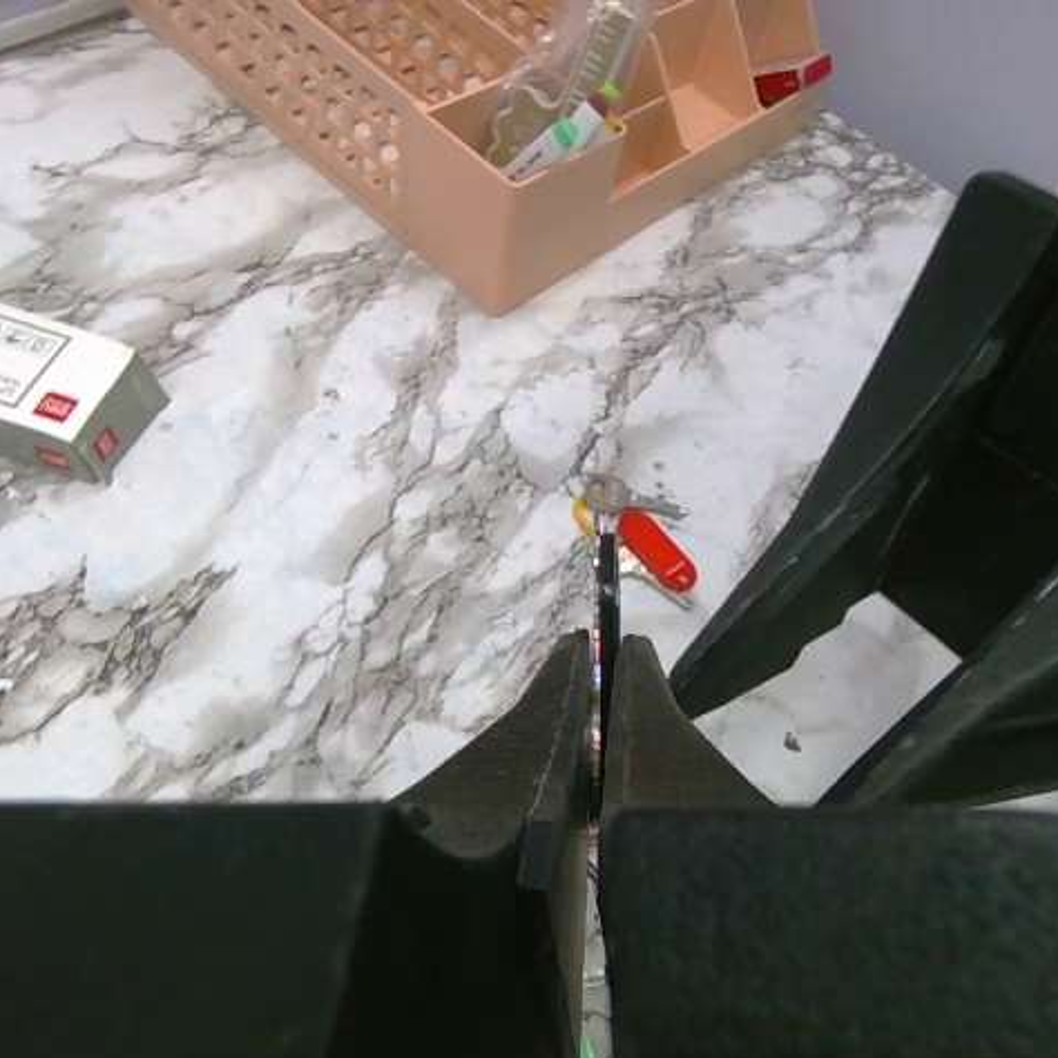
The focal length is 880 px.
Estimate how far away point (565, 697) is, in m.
0.11
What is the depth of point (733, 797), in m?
0.08
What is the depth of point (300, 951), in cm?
3.1
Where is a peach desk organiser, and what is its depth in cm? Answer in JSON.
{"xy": [380, 88], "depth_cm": 42.2}
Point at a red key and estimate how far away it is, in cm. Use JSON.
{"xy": [643, 534], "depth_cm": 42.7}
